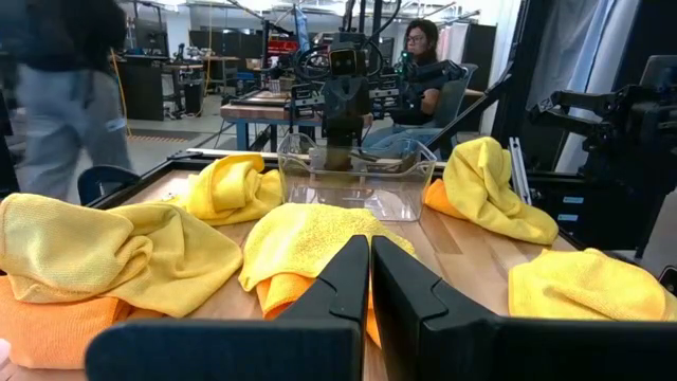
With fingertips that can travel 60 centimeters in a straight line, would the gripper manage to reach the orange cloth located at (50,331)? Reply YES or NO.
YES
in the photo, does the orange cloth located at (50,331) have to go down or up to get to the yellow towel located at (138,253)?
up
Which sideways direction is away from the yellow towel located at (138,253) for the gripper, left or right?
right
